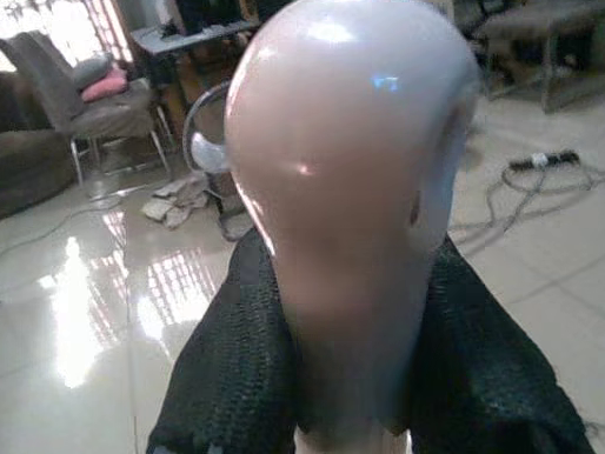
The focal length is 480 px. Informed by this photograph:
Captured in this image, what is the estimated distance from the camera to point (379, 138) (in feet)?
0.214

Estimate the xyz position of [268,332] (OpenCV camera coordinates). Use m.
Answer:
(-0.004, 0.014, 0.063)

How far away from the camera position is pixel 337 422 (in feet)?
0.240

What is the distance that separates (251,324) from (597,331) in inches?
44.73

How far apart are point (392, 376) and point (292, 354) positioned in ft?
0.051

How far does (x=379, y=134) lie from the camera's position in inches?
2.56

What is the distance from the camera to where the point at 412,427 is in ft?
0.245

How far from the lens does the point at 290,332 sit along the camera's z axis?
6.4 cm

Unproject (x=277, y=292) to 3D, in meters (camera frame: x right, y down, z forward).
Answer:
(-0.003, 0.009, 0.067)

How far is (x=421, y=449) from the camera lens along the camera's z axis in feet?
0.235

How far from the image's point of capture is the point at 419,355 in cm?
7.1

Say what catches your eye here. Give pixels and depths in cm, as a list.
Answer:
- pale plastic broom handle [350,164]: 6.7 cm

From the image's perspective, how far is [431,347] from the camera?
0.228 ft
